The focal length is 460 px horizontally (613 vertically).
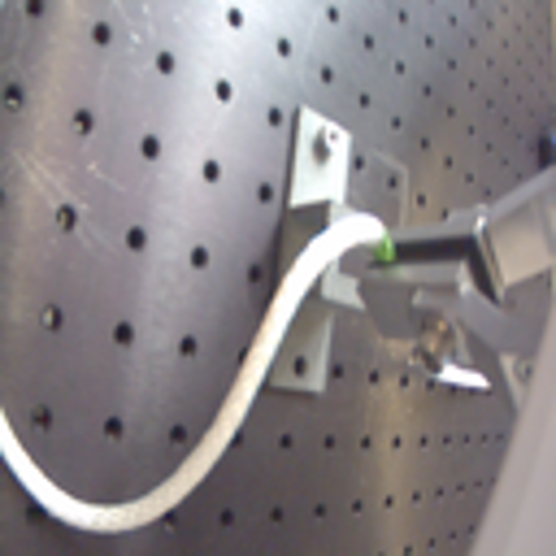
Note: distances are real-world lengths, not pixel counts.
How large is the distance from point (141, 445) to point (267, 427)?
0.052 m

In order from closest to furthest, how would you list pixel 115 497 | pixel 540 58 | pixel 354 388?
pixel 115 497 → pixel 354 388 → pixel 540 58

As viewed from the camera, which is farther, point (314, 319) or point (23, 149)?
point (314, 319)

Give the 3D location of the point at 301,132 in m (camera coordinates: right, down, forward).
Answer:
(0.008, -0.046, 0.183)

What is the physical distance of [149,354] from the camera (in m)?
0.150

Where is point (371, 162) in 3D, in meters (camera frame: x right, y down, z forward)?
(0.043, -0.042, 0.212)

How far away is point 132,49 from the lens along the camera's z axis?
143mm

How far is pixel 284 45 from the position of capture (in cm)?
19.5

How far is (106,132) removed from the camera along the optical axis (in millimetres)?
139

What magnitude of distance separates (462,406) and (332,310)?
12.8cm

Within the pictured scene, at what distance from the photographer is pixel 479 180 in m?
0.275

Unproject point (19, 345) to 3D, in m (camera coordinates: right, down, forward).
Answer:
(-0.080, 0.015, 0.124)

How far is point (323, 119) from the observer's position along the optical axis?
19.0cm

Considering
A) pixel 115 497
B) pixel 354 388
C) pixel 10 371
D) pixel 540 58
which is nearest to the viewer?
pixel 10 371

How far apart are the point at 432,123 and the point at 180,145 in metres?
0.152

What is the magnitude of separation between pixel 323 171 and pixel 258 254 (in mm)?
40

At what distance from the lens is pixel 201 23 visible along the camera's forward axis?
159 millimetres

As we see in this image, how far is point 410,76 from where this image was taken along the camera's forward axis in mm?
231

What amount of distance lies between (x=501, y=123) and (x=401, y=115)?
12.0 cm

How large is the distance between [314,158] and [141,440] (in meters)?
0.108

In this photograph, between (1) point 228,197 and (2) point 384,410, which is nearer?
(1) point 228,197

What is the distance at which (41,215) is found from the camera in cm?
12.8

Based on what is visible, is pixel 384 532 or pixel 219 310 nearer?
pixel 219 310
